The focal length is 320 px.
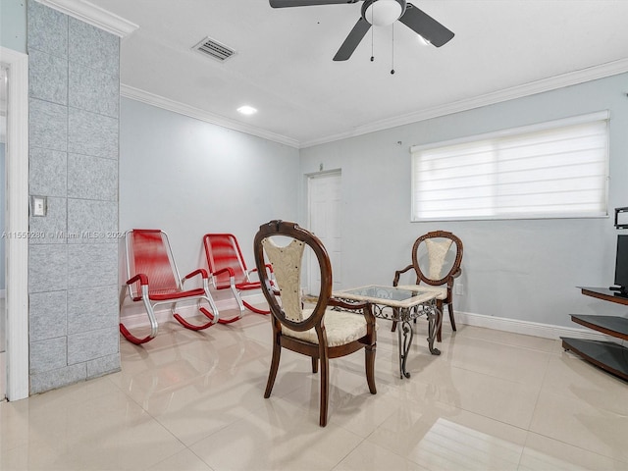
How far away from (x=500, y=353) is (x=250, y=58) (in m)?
3.38

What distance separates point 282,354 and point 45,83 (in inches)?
101

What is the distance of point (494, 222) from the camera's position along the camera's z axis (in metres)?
3.48

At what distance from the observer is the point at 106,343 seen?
228 cm

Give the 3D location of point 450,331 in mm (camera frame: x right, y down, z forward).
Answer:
(1469, 1027, 3393)

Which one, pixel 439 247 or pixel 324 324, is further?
pixel 439 247

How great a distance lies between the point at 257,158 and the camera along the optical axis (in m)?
4.73

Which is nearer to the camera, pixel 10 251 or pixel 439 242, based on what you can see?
pixel 10 251

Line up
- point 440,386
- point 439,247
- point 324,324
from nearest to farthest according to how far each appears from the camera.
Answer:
point 324,324 < point 440,386 < point 439,247

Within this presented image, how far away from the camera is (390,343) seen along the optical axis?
2986mm

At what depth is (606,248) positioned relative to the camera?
2.86 metres

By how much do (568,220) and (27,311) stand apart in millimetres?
4397

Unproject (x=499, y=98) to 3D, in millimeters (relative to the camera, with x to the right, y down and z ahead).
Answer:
(2001, -1473, 3402)

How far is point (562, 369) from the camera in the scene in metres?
2.40

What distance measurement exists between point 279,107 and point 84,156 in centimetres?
229

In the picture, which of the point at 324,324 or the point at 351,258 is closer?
the point at 324,324

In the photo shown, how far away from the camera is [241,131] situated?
4500mm

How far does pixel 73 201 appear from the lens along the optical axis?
2137mm

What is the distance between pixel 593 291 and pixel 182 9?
374 cm

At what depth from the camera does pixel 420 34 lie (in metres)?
2.05

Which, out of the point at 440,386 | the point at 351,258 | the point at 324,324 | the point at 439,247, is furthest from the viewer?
the point at 351,258

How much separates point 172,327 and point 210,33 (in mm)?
2903

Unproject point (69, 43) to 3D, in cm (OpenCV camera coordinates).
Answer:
(-165, -129, 213)
